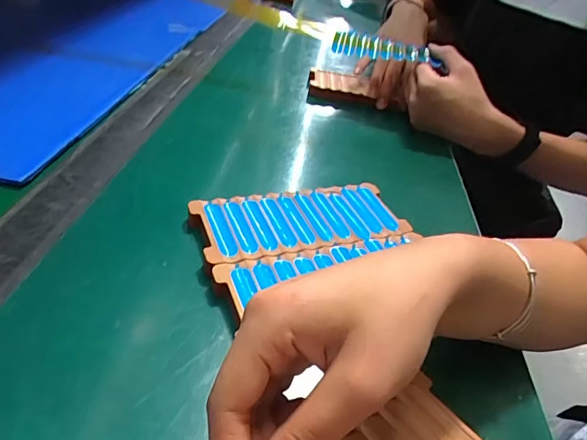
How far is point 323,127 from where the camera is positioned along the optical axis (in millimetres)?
520

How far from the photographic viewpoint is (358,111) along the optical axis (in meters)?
0.578

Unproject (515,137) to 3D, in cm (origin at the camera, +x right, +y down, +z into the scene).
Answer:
(26.7, -9.9, 52.0)

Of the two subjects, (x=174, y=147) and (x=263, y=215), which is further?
(x=174, y=147)

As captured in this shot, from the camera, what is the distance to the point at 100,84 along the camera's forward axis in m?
0.774

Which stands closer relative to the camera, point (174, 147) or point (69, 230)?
point (69, 230)

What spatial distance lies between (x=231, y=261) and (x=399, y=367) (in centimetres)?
17.1

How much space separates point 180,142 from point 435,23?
0.592 meters

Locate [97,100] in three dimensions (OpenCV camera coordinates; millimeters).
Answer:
(-367, -225, 810)

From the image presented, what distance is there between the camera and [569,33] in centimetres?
65.2

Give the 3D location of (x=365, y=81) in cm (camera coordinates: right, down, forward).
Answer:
(10.1, -19.3, 60.3)

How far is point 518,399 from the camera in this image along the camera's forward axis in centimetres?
27.0

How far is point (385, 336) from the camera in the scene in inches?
6.44

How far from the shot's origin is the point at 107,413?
0.742ft

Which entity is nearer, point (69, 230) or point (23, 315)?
point (23, 315)

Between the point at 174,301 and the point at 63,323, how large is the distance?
0.067 meters

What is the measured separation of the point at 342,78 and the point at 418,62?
0.120 metres

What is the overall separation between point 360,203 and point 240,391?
0.819 ft

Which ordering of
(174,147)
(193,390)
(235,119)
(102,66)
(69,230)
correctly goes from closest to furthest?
(193,390) → (69,230) → (174,147) → (235,119) → (102,66)

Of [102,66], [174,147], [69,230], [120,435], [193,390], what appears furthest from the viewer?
[102,66]

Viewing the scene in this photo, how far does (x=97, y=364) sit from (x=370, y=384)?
16.7 centimetres

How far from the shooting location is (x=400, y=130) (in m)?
0.550

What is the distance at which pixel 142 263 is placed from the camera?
313 mm
